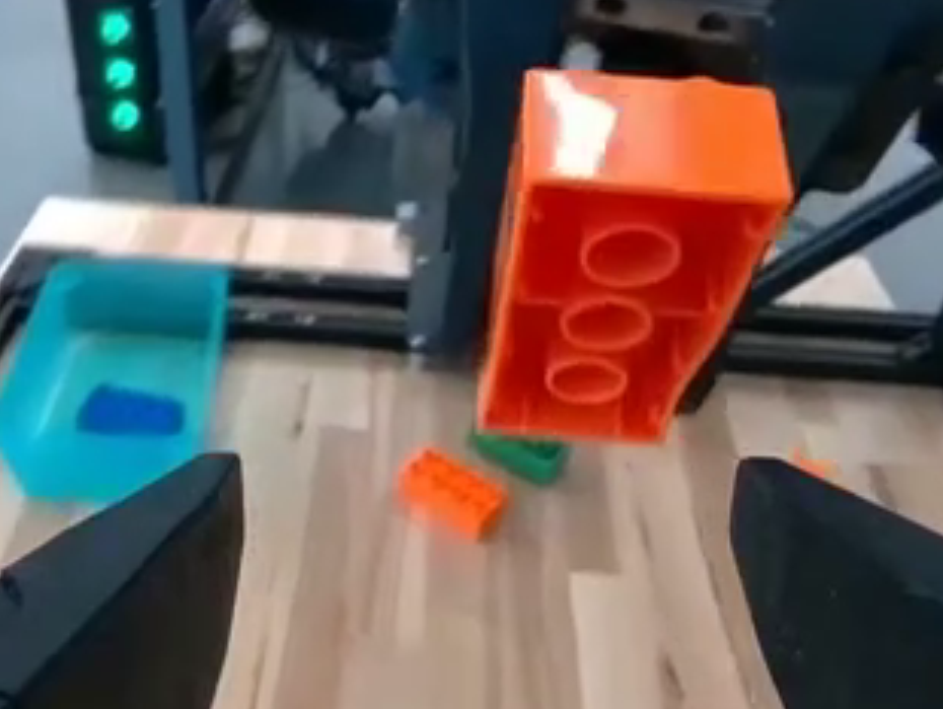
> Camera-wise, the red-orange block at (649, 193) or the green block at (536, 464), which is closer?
The red-orange block
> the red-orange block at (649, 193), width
Roughly 3.0 cm
